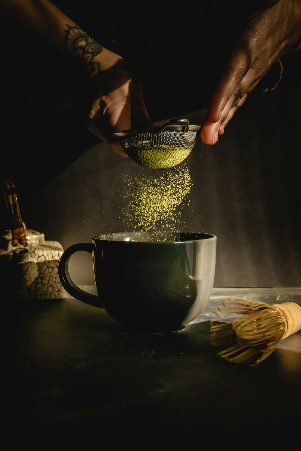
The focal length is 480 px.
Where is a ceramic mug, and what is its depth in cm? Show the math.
Position in the image: (147, 277)
Opposite edges: (59, 276), (212, 278)
Size in pixels = sqrt((212 - 59)^2 + (278 - 276)^2) = 153 px
Real size: about 12.7 cm
Depth = focal length * real size / size in pixels = 480 * 12.7 / 153 = 39.8 cm
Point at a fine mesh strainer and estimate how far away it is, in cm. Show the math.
Position in the image: (159, 144)
Opposite edges: (122, 148), (196, 137)
Size in pixels = sqrt((196 - 122)^2 + (148 - 137)^2) = 75 px
Real size: about 7.6 cm
Depth = focal length * real size / size in pixels = 480 * 7.6 / 75 = 48.6 cm
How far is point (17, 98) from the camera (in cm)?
66.7
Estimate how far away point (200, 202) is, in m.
0.621
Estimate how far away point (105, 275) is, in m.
0.403
